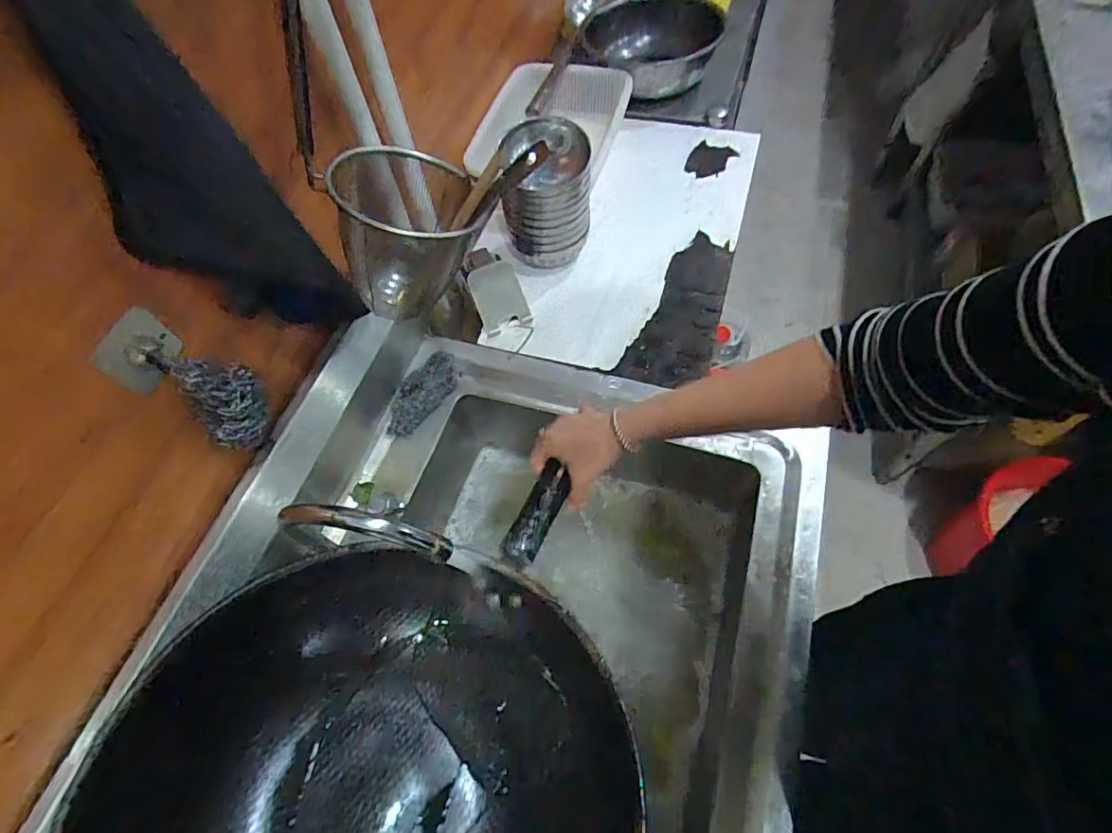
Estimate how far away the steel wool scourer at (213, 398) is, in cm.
46.7
